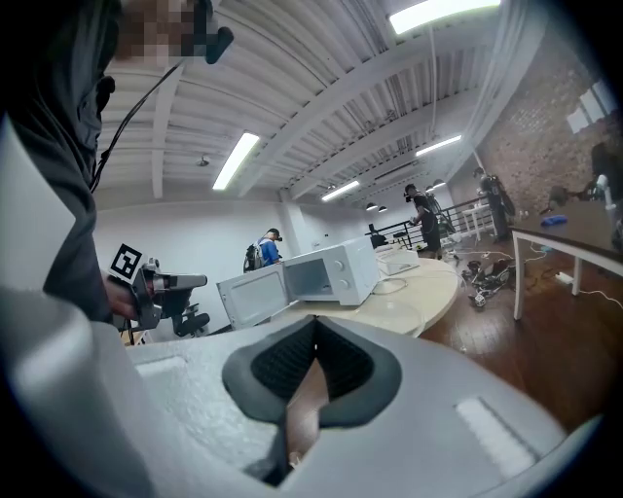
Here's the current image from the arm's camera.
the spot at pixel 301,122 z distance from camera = 1.69 m.
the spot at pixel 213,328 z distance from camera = 2.23 m.
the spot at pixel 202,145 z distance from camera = 1.63 m.
